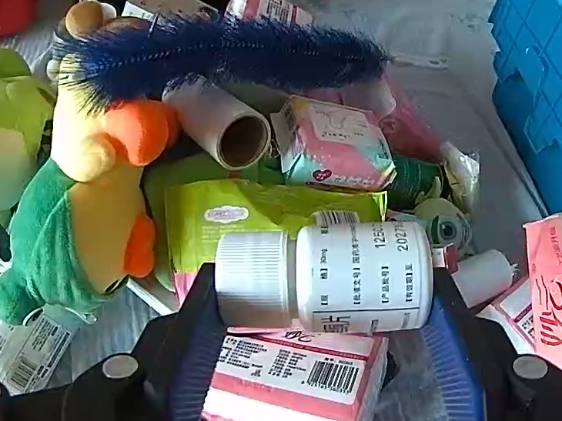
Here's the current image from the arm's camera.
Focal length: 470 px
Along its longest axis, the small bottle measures 5.0 cm.
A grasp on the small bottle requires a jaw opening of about 2.6 cm.
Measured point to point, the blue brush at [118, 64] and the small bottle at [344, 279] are 23.5 cm apart.
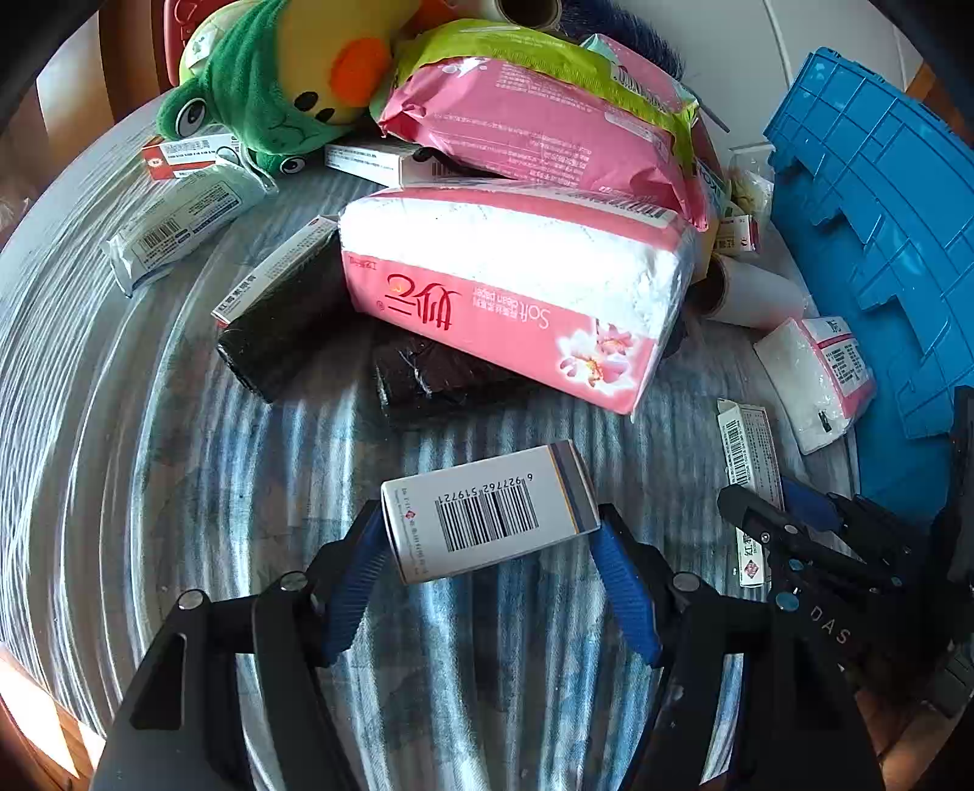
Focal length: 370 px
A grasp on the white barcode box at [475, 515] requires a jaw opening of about 2.9 cm.
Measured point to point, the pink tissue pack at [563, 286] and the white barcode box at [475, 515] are 6.5 cm apart.
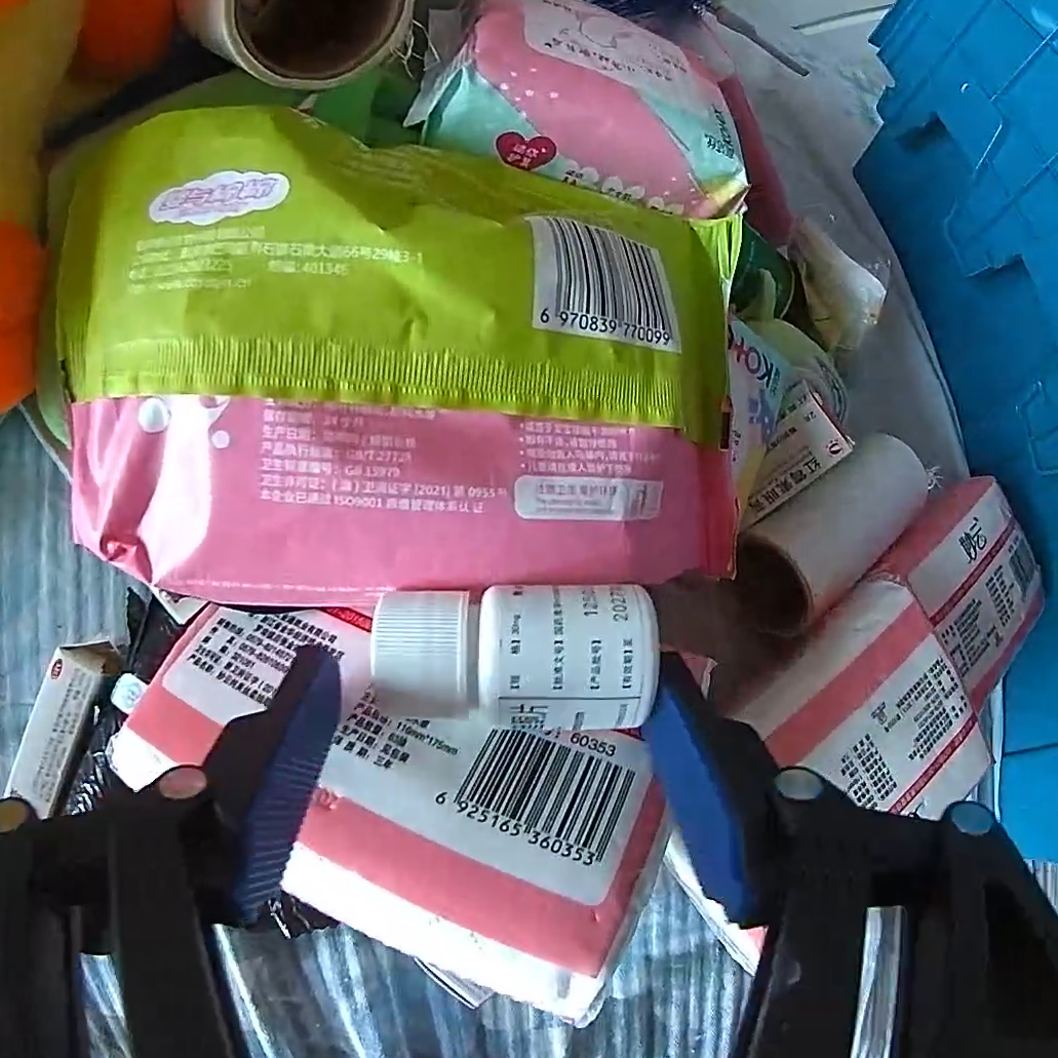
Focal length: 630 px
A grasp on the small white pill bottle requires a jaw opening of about 2.6 cm.
